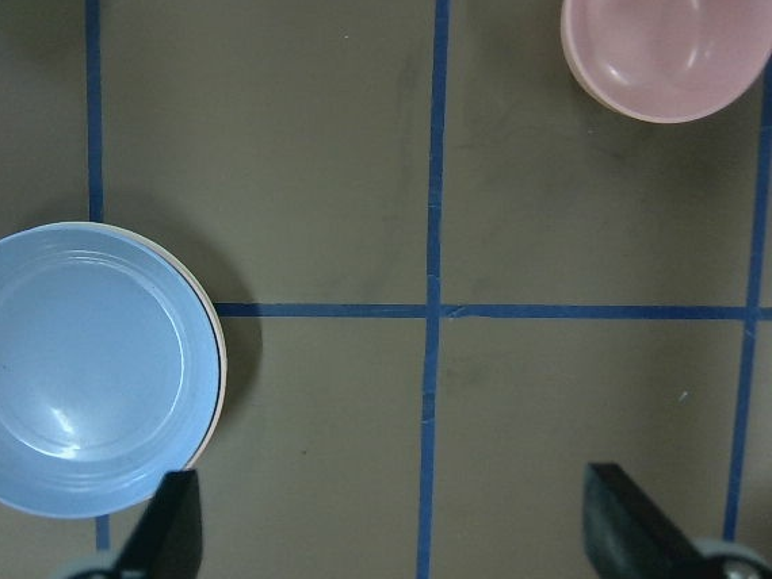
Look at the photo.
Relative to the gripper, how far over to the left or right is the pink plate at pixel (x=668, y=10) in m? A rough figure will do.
right 0.21
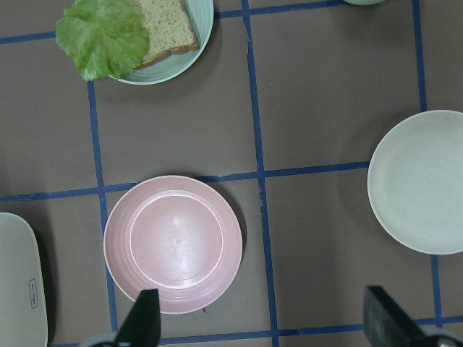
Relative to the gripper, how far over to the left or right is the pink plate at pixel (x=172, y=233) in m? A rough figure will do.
left 0.11
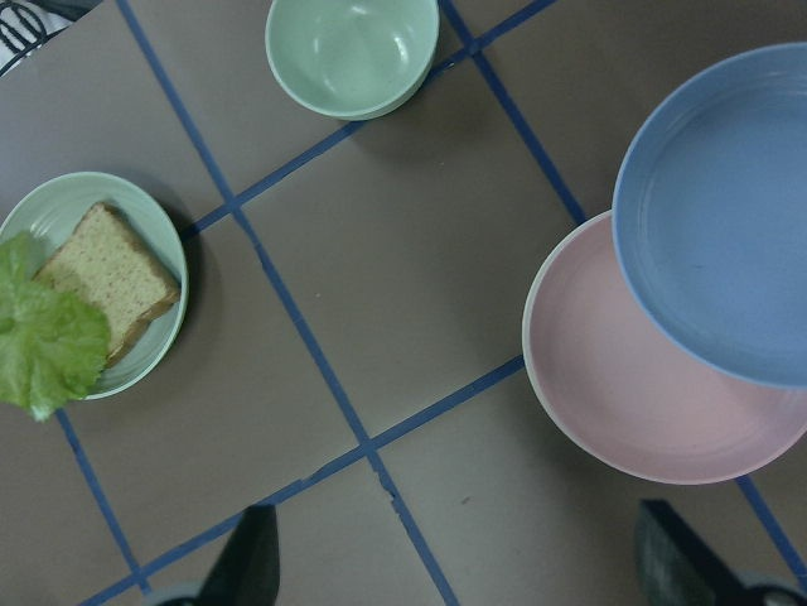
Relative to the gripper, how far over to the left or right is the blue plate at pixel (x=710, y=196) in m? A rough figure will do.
right 0.17
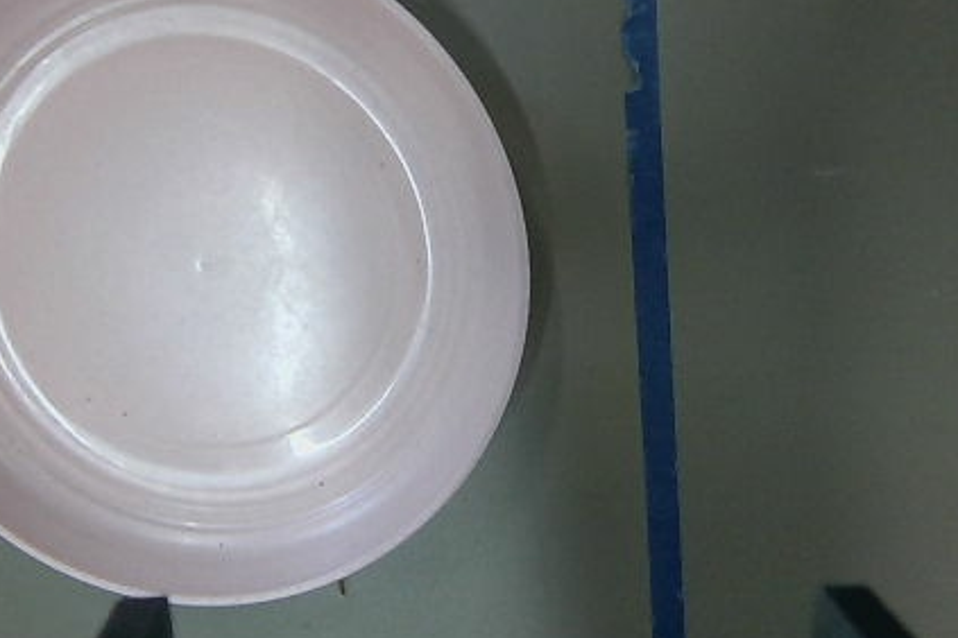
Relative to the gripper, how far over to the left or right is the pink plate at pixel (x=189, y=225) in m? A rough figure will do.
left 0.08
